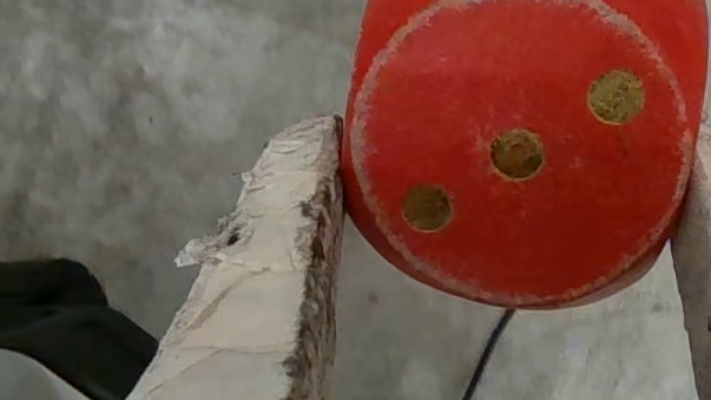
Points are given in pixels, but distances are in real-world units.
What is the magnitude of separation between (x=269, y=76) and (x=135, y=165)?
4.99 inches

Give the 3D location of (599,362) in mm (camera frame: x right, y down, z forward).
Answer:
(185, 124, 560)

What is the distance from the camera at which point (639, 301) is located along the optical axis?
0.550 meters

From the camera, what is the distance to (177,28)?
587 millimetres

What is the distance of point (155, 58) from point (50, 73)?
84 mm

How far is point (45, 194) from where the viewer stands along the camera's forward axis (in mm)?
620

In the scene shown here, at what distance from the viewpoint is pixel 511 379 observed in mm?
572

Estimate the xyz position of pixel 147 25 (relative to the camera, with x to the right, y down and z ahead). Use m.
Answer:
(-0.156, -0.132, 0.591)

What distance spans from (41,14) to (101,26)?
48 mm

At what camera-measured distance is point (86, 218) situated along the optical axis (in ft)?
2.024

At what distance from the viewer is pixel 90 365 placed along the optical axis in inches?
14.69

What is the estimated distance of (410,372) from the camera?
58.5 cm

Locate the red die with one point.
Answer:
(521, 118)

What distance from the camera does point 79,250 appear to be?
0.621 meters
